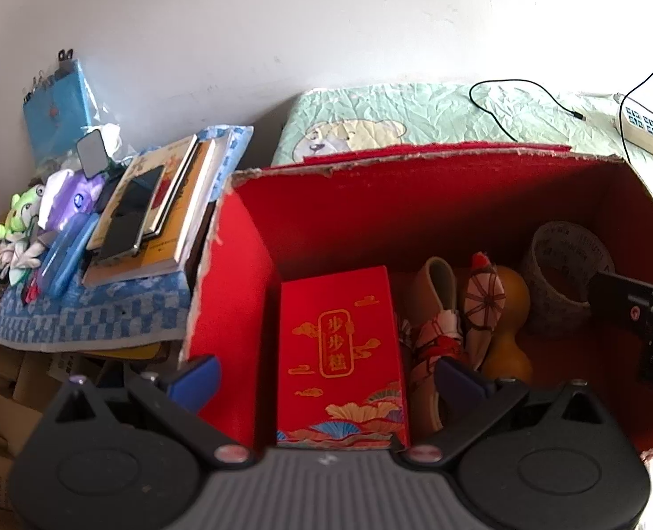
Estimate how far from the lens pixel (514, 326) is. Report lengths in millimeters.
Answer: approximately 200 mm
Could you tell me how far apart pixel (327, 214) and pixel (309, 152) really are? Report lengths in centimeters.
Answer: approximately 22.3 cm
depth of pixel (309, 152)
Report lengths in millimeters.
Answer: approximately 419 mm
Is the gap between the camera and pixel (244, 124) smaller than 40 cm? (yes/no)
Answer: no
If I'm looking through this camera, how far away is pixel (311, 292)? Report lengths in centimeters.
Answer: approximately 23.6 cm
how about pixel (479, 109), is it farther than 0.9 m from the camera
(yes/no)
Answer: no
